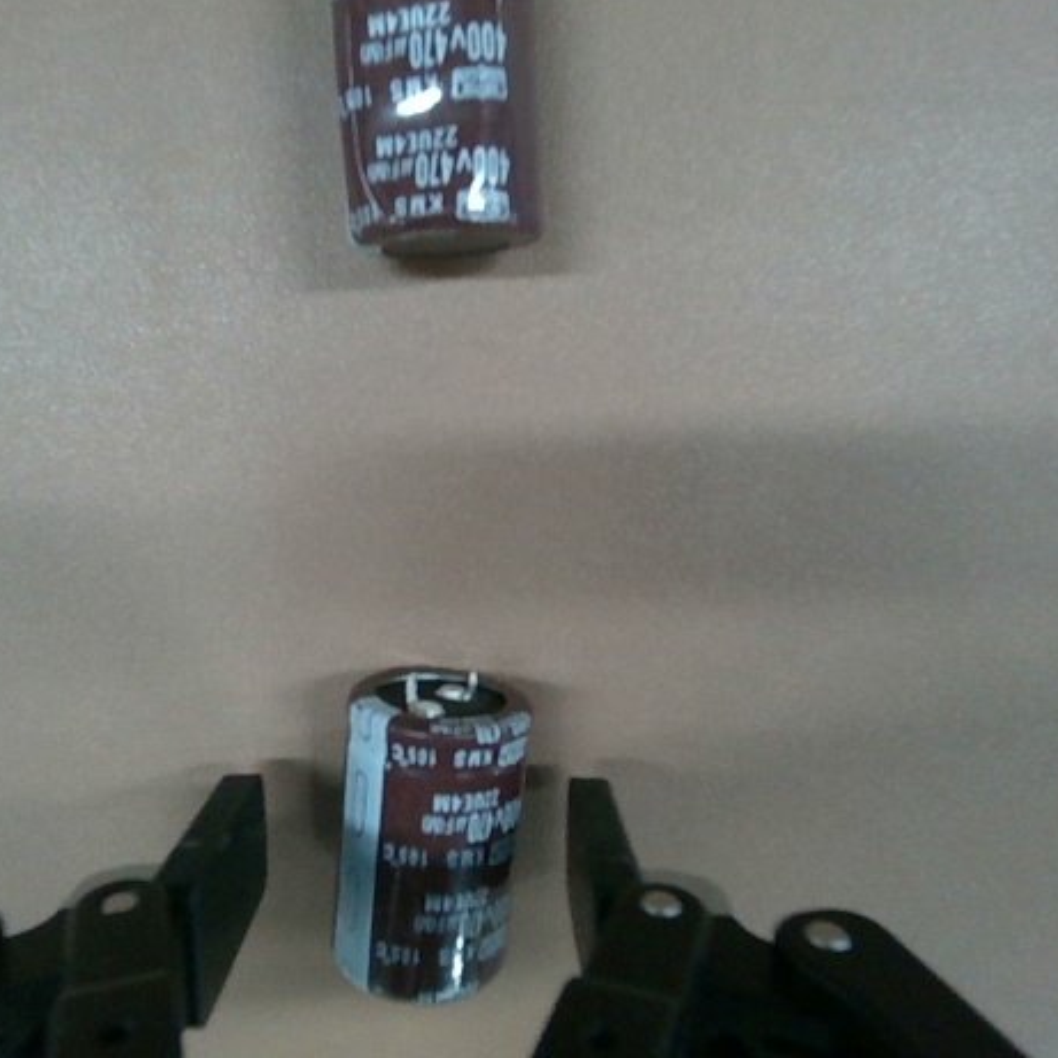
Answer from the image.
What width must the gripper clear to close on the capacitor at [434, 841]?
~2.8 cm

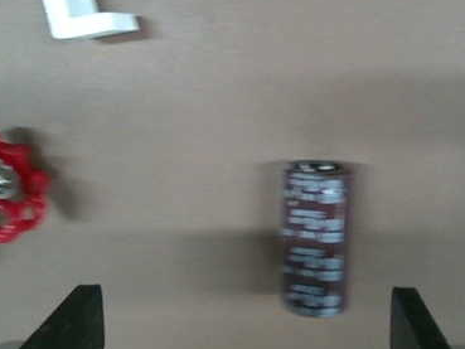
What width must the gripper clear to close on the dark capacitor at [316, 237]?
~2.7 cm

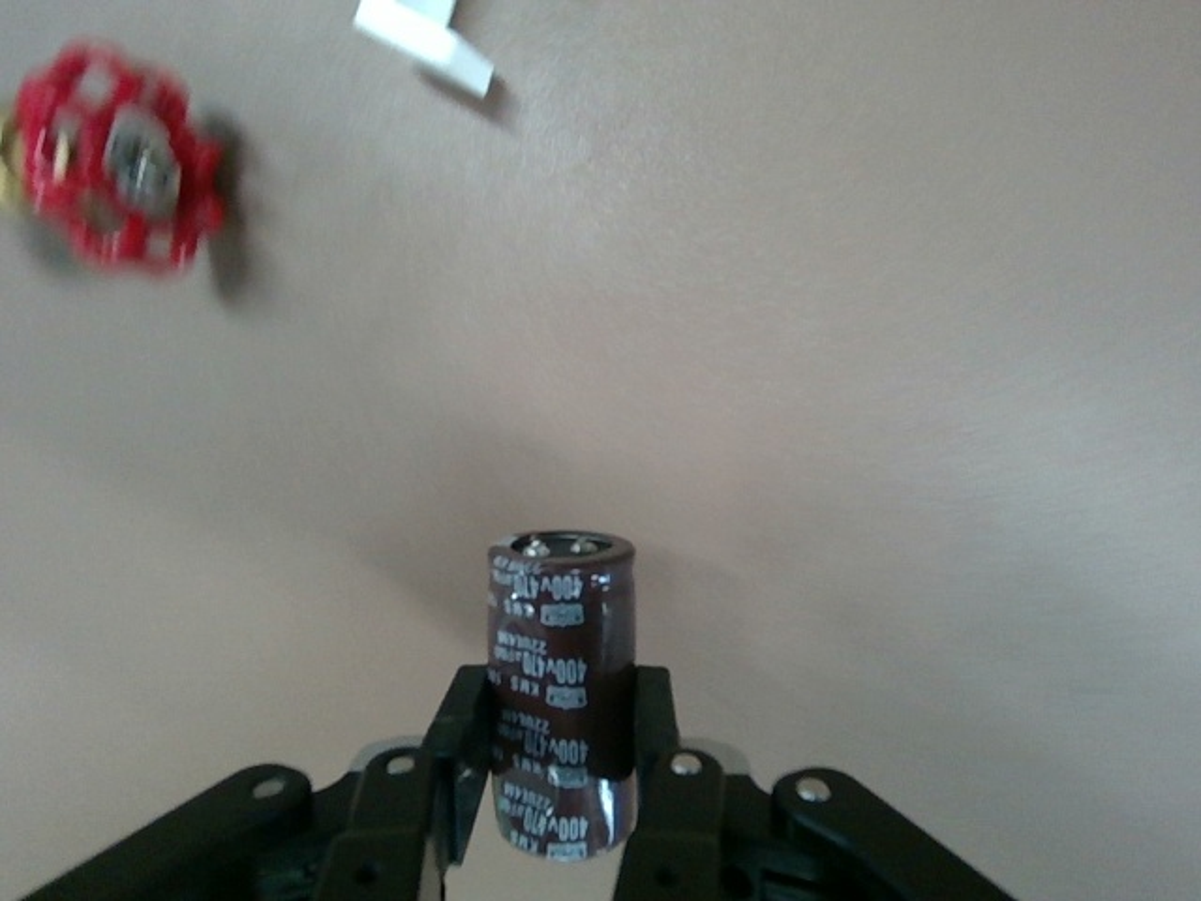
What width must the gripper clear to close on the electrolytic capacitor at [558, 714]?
~2.8 cm

